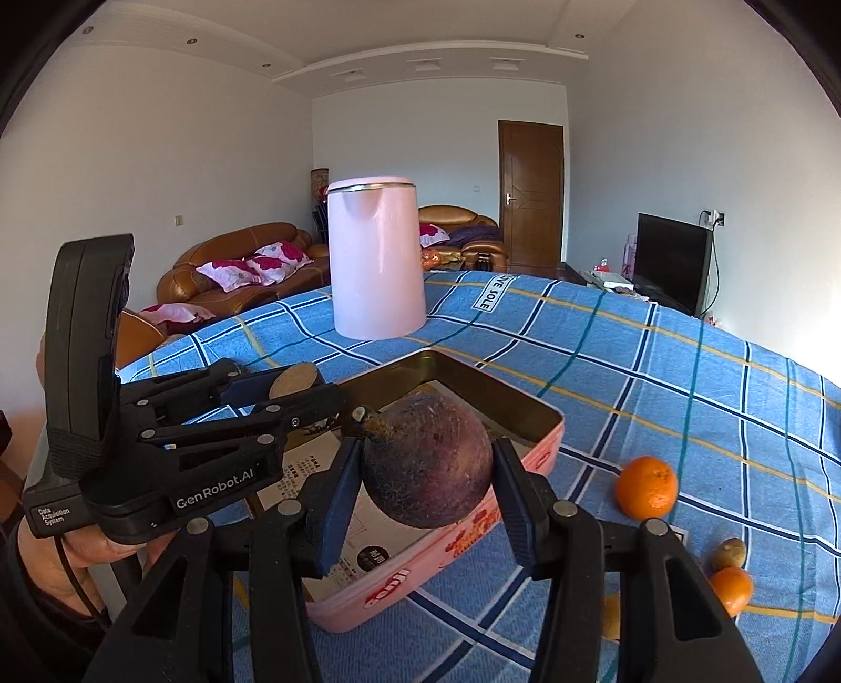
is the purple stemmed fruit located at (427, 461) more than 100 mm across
no
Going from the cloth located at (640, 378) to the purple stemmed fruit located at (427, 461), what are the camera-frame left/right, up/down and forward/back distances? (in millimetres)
left 244 mm, down 12 mm, back 212 mm
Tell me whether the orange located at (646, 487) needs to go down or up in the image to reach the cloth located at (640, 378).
up
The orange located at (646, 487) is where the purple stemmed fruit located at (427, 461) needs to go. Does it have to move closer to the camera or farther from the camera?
farther
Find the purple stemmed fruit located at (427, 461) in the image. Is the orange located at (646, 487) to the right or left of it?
right
